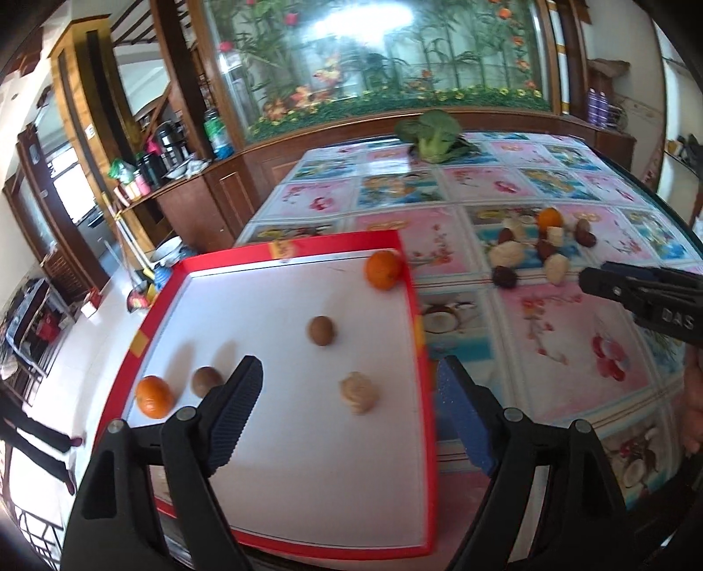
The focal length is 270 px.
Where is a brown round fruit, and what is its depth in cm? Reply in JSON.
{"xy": [320, 328], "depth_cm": 19.5}
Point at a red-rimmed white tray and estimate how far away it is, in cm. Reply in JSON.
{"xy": [316, 478], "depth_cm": 13.2}
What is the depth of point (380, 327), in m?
0.210
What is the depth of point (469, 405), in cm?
7.5
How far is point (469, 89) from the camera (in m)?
1.011
